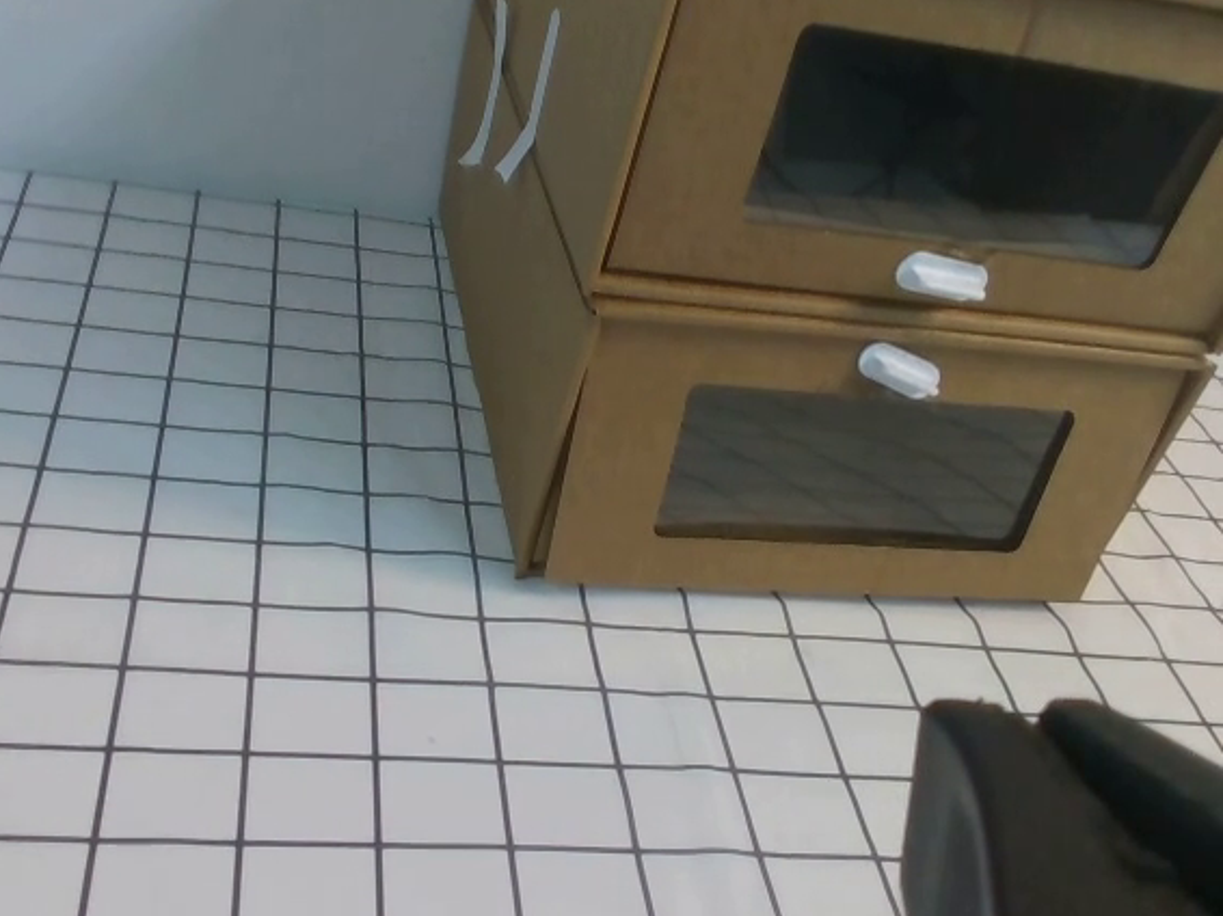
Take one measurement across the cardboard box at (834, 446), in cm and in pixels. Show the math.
Actual size ≈ 36.3 cm
Edge pixels: (456, 278), (1093, 561)
Size in pixels = √((1093 − 456)² + (561 − 278)²) = 697 px
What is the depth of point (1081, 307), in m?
0.540
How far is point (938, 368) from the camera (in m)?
0.544
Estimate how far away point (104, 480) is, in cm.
58.4
